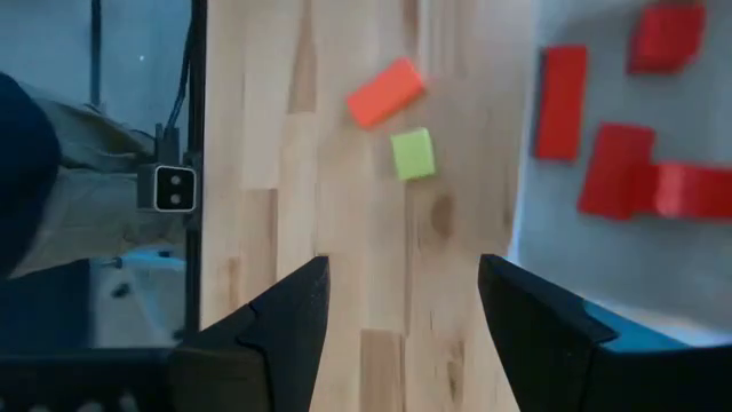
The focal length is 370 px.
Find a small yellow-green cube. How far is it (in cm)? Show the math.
Pixel: (410, 143)
Endpoints: (409, 132), (417, 177)
Apparent span = sqrt((417 - 409)^2 + (177 - 132)^2) = 46 px
Real span: about 3.5 cm
Distance = focal length * real span / apparent span = 370 * 3.5 / 46 = 28.2 cm
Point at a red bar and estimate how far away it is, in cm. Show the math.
Pixel: (565, 58)
Endpoints: (557, 159), (566, 45)
Apparent span = sqrt((566 - 557)^2 + (159 - 45)^2) = 114 px
Real span: about 7.5 cm
Distance = focal length * real span / apparent span = 370 * 7.5 / 114 = 24.3 cm
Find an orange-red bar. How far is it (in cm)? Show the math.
Pixel: (382, 96)
Endpoints: (355, 117), (416, 71)
Apparent span = sqrt((416 - 355)^2 + (117 - 71)^2) = 76 px
Real span: about 6.0 cm
Distance = focal length * real span / apparent span = 370 * 6.0 / 76 = 29.2 cm
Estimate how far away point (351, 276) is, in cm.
32.1
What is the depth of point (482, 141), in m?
0.281
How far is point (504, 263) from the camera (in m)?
0.098
